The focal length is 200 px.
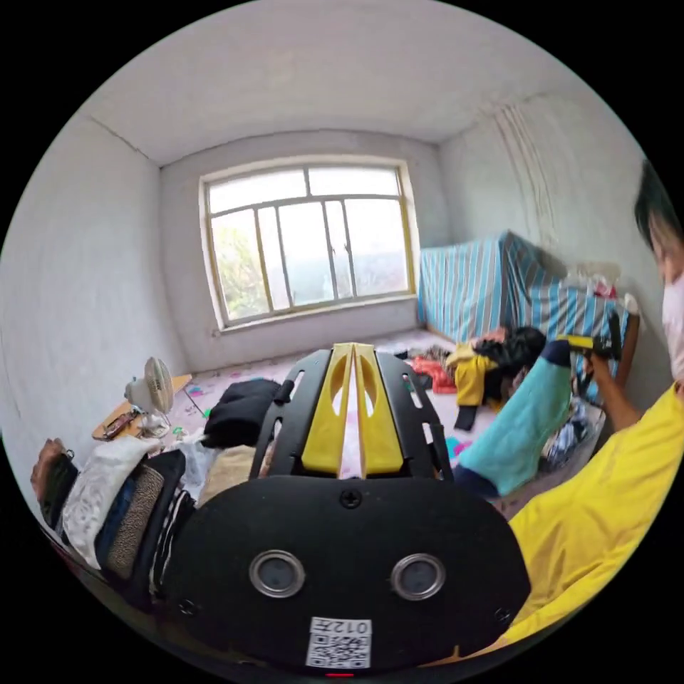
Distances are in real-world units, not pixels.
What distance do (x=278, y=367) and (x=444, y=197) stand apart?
3.065 m

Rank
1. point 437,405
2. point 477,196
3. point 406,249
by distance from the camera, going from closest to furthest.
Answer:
point 437,405 < point 477,196 < point 406,249

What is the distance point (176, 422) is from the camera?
1280mm

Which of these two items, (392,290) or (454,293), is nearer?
(454,293)

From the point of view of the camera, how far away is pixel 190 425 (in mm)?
1250

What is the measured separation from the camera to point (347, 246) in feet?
7.587

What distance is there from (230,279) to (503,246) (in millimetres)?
2791

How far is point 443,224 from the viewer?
2.189 metres

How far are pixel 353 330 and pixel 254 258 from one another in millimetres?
1504

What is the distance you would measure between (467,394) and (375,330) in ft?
5.101

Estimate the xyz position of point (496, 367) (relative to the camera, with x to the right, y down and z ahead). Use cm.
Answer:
(97.9, 12.2, 105.7)

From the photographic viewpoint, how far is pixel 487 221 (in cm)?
159.7

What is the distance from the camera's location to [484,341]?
1.238 meters

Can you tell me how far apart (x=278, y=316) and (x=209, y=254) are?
1.188m

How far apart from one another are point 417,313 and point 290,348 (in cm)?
167.2

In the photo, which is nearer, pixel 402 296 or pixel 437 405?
pixel 437 405

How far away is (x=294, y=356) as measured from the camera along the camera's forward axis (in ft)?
7.312

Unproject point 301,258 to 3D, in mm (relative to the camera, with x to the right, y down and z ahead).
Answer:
(-510, -1078, 2255)

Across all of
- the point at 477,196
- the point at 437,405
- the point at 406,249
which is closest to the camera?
the point at 437,405

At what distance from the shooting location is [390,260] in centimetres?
247.1

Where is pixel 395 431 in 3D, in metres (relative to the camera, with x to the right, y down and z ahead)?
(0.020, 0.032, 0.073)

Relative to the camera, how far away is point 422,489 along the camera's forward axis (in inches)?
1.87

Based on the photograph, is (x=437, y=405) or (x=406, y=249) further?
(x=406, y=249)
